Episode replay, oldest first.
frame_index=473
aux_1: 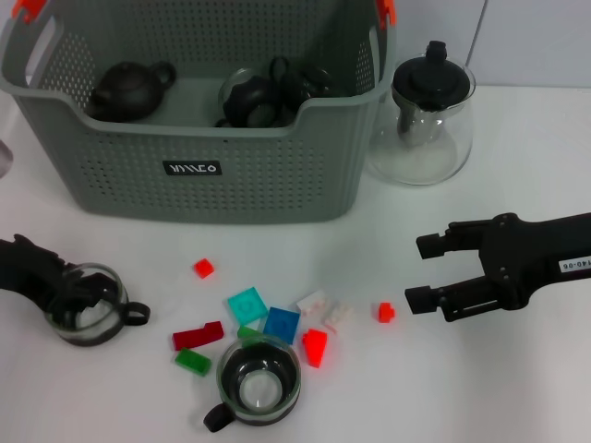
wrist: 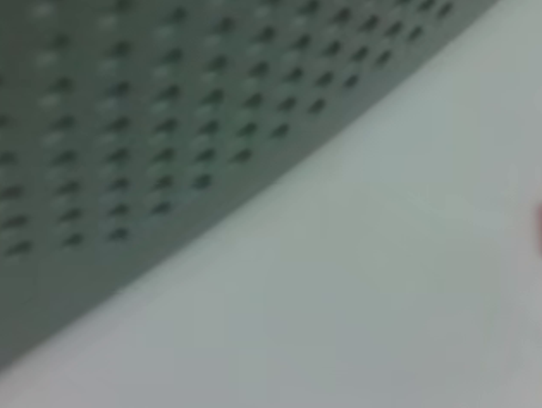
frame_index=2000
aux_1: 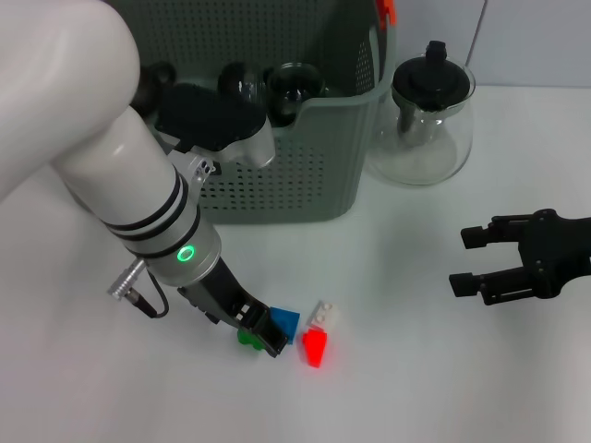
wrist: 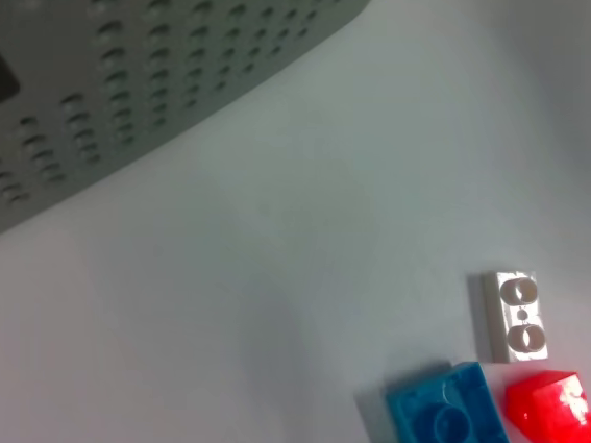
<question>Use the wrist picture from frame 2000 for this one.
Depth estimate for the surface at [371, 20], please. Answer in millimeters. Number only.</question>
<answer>234</answer>
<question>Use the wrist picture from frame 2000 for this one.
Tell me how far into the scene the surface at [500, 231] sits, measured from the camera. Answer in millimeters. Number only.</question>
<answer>230</answer>
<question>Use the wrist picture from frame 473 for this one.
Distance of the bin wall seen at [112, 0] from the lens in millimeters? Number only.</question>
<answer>138</answer>
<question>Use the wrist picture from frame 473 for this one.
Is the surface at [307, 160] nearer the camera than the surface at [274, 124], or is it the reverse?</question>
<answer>surface at [274, 124]</answer>
